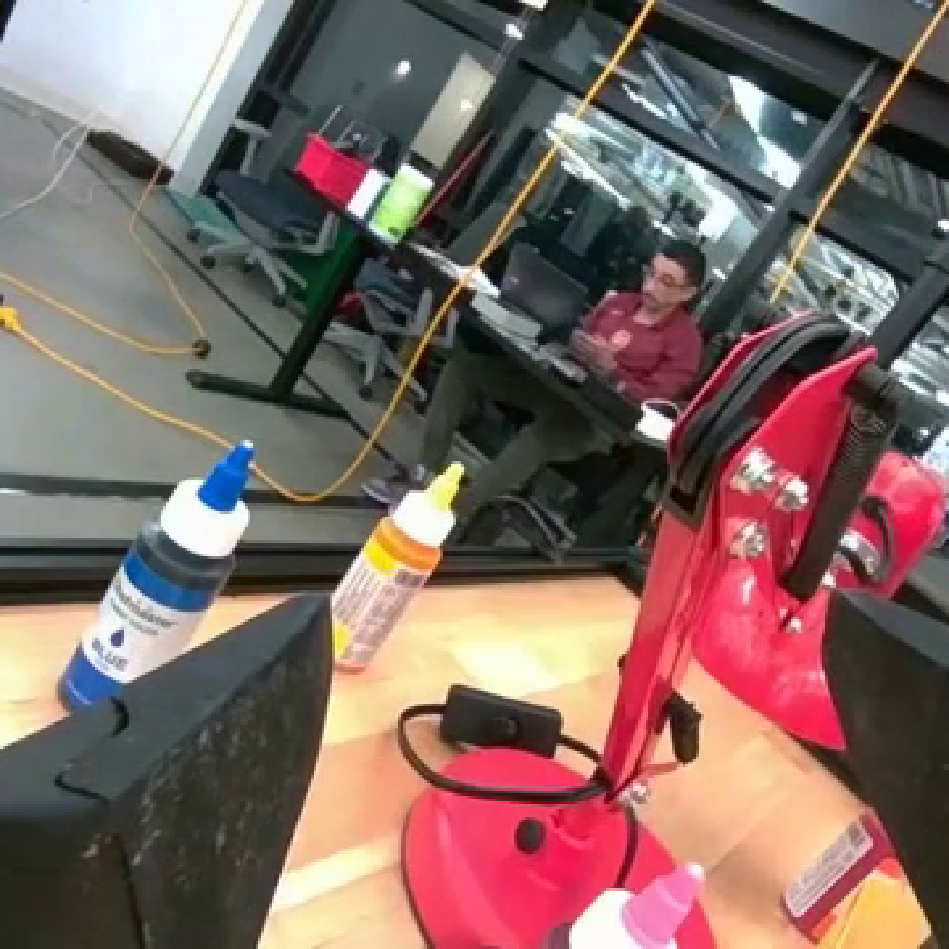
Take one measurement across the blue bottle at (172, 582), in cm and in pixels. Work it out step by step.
Real size ≈ 3.5 cm
Opposite edges: (124, 554), (210, 605)
Apparent size = √((210 - 124)² + (605 - 554)²) = 100 px
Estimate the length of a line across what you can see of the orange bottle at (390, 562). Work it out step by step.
Real size ≈ 3.5 cm
Opposite edges: (365, 545), (424, 585)
Apparent size = √((424 - 365)² + (585 - 545)²) = 71 px
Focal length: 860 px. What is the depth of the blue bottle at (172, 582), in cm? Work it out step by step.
Depth = focal length × real size / apparent size = 860 × 3.5 / 100 = 30.1 cm
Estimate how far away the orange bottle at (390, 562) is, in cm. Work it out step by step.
Depth = focal length × real size / apparent size = 860 × 3.5 / 71 = 42.4 cm
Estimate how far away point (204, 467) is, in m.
2.41
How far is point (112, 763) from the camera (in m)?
0.06
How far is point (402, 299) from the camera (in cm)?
331.7
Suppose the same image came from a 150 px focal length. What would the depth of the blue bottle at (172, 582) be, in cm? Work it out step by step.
Depth = focal length × real size / apparent size = 150 × 3.5 / 100 = 5.2 cm
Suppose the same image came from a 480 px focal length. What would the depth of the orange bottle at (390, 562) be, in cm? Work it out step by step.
Depth = focal length × real size / apparent size = 480 × 3.5 / 71 = 23.7 cm
